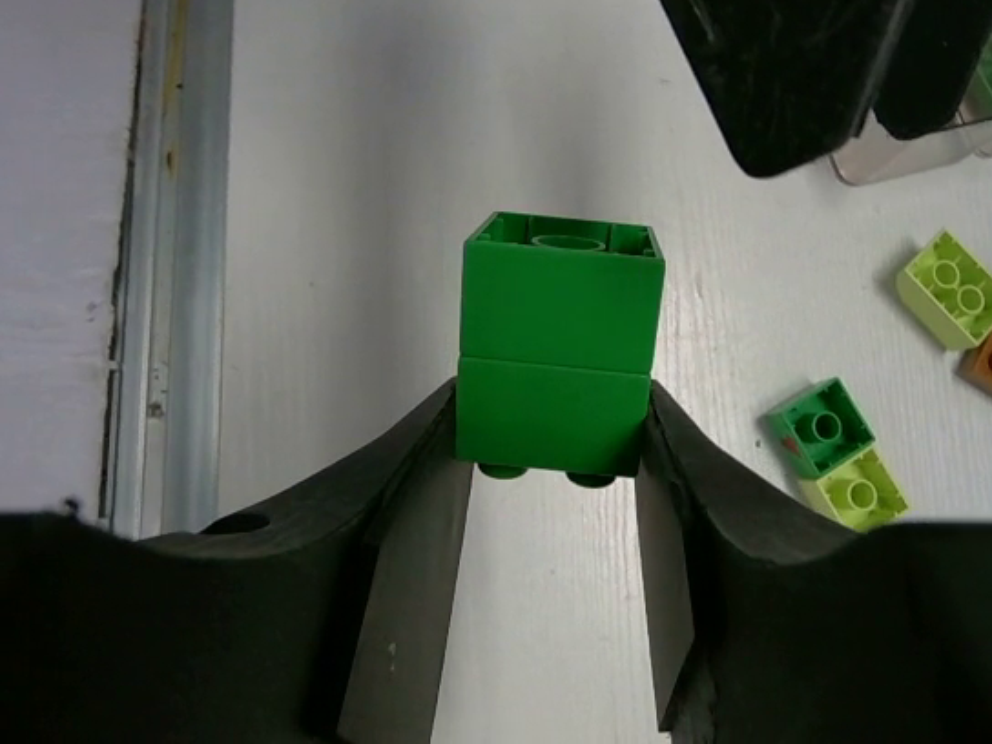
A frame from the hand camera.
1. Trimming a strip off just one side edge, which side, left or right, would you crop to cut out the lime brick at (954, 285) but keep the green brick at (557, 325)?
right
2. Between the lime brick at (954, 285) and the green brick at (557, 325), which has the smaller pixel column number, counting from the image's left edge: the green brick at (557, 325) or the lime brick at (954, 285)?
the green brick
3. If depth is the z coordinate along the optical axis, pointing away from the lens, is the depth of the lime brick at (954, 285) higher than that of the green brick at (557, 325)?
yes
